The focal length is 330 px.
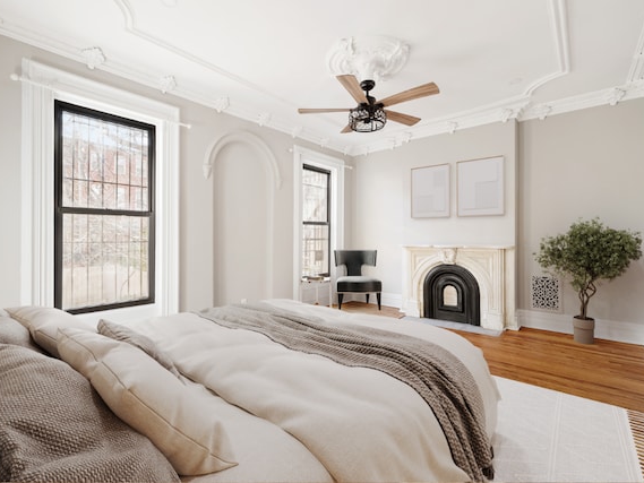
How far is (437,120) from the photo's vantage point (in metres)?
4.88

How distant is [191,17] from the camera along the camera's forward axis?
2.55m

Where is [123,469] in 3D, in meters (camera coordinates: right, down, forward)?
(-0.38, 0.43, 0.62)

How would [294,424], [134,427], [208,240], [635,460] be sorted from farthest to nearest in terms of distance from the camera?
[208,240], [635,460], [294,424], [134,427]

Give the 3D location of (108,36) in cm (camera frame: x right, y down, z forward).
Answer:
(-182, -174, 277)

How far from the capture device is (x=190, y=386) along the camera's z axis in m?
1.21

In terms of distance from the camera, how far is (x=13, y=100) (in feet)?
8.31

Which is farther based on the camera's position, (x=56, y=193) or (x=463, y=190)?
(x=463, y=190)

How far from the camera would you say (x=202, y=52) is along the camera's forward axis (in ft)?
9.97

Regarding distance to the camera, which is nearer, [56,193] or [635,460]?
[635,460]

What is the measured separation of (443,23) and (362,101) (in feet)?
2.80

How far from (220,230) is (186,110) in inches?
54.9

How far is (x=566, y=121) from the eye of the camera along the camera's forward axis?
4.23 meters

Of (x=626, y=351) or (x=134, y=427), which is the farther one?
(x=626, y=351)

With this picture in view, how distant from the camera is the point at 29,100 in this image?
2604 mm

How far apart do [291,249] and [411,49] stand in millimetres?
2850

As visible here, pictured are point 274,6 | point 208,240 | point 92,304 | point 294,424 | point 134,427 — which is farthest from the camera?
point 208,240

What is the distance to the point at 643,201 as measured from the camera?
3821mm

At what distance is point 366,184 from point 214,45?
11.7 ft

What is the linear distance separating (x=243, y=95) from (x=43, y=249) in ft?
8.44

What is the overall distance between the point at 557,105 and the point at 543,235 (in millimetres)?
1619

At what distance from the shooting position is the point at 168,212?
137 inches

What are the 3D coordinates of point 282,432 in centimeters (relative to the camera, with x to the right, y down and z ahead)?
(-11, 54, 94)
